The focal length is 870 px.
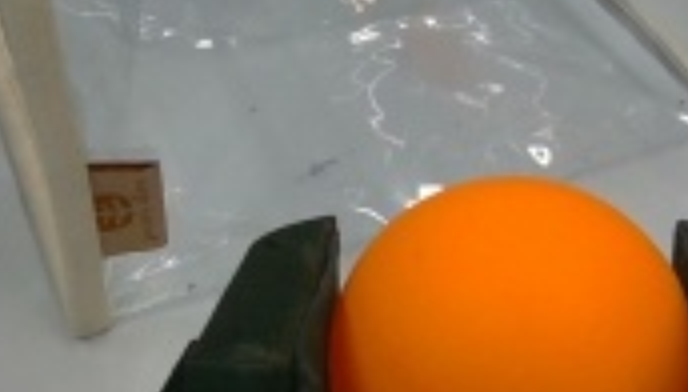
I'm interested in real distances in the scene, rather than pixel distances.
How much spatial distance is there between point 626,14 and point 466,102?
0.094 m

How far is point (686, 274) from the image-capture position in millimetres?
80

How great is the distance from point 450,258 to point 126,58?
28.5 cm

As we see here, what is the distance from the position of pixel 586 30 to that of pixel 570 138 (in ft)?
0.218

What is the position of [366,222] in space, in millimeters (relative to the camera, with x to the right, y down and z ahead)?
(8, 9, 287)

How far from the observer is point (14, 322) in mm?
260

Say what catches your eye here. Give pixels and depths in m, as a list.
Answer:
- ball (510, 358): 0.068 m

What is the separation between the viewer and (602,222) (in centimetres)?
7.7

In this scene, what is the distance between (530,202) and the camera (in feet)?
0.254

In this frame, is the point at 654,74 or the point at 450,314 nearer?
the point at 450,314

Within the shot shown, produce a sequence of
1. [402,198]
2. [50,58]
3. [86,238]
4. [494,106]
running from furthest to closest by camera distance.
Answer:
[494,106]
[402,198]
[86,238]
[50,58]

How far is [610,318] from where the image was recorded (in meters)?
0.070

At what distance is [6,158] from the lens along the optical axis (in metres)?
0.303

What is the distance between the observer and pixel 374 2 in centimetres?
36.4

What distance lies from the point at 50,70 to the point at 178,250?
0.299 feet

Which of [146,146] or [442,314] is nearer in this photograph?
[442,314]

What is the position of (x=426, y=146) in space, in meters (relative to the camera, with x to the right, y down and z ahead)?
(0.030, -0.018, 0.310)

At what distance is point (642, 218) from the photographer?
29.0 cm
